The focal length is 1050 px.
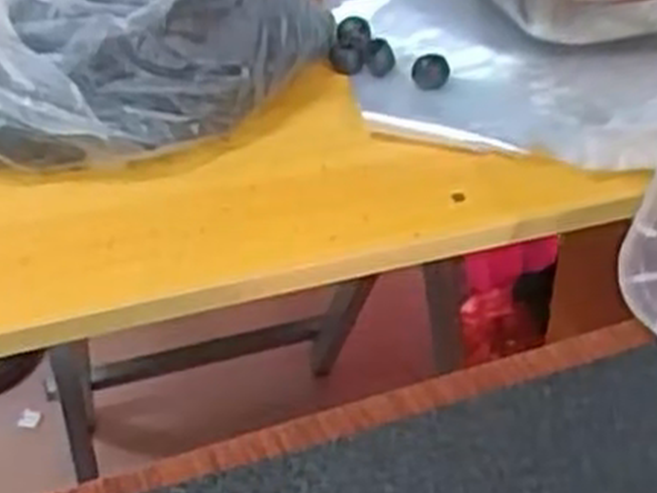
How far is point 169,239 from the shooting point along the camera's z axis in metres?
0.42

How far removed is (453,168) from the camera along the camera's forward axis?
0.47 metres

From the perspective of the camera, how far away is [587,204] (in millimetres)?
449

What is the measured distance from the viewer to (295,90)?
0.51m

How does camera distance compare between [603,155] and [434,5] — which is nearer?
[603,155]

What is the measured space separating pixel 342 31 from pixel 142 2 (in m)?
0.13

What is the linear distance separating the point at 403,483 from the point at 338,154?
0.19 meters

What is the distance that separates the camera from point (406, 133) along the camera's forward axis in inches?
19.02

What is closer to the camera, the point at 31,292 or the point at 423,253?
the point at 31,292

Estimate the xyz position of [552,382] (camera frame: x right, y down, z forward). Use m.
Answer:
(0.073, 0.045, 0.357)

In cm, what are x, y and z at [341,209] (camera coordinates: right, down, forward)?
(0.5, -1.6, 44.4)

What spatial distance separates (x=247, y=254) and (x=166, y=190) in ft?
0.19

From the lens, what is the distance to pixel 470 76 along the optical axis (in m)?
0.51

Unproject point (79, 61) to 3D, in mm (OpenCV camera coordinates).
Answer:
(-108, -81, 447)

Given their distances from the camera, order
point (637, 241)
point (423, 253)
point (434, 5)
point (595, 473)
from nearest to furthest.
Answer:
point (595, 473)
point (637, 241)
point (423, 253)
point (434, 5)

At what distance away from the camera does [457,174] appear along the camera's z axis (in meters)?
0.46

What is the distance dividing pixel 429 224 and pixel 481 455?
127 millimetres

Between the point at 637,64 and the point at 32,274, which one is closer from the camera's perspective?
the point at 32,274

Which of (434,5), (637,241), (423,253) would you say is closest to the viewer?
(637,241)

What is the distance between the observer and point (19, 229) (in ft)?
1.39

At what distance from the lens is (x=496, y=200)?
45.1 centimetres

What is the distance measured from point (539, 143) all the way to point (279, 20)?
5.24 inches

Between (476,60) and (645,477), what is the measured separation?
24.6 cm
